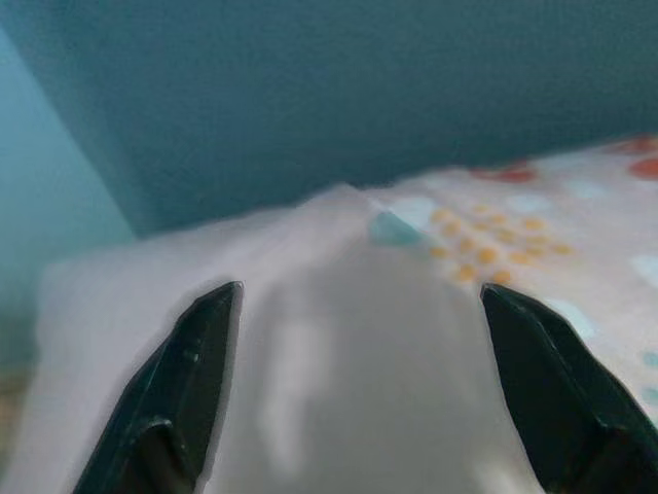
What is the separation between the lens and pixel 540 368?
0.081m

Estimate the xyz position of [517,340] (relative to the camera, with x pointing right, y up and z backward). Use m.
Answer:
(0.040, -0.021, -0.089)

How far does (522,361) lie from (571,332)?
0.036 feet

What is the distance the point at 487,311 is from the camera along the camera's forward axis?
9.7 cm

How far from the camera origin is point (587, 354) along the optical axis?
7.7 centimetres

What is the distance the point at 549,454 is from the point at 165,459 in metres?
0.066

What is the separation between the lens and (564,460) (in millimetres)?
70

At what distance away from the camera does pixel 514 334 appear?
0.090 metres

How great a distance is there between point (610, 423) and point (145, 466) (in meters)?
0.077

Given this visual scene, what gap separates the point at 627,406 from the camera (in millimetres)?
71

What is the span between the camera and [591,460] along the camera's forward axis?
6.7 centimetres

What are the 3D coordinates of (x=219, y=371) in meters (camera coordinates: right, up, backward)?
(-0.024, -0.028, -0.092)

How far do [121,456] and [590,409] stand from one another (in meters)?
0.078

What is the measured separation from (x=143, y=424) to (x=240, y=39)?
28.5cm

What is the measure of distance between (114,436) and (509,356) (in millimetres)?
78

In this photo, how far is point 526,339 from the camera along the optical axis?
8.6cm

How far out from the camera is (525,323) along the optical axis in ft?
0.290

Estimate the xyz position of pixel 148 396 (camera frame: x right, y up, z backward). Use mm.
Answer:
(-31, -26, -70)
